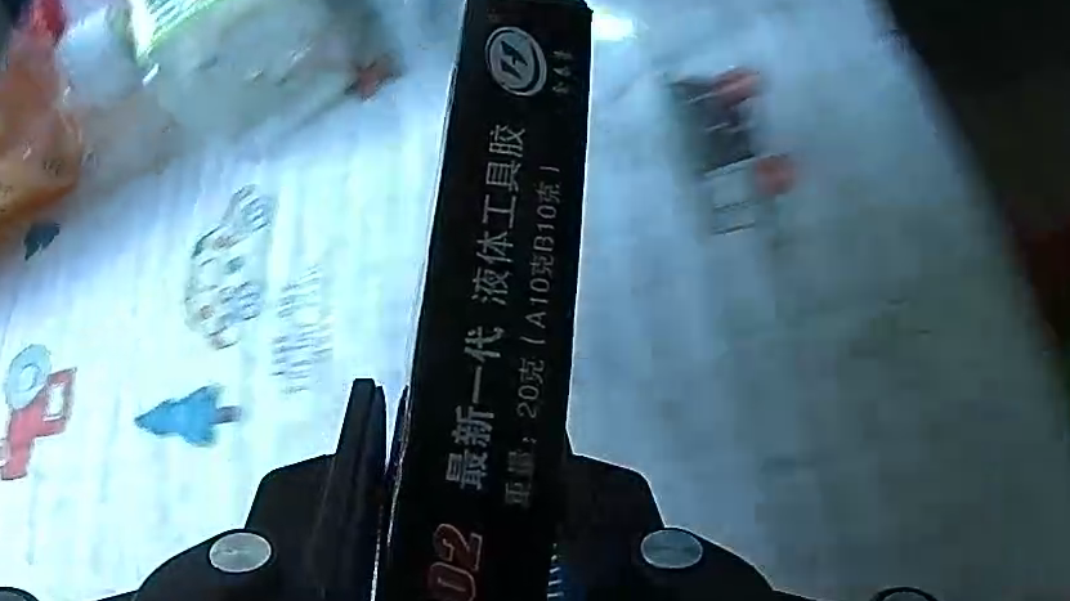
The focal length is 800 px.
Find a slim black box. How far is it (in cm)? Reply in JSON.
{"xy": [484, 407], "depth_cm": 9.1}
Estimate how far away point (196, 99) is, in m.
0.231
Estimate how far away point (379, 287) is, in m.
0.200
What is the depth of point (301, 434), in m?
0.183
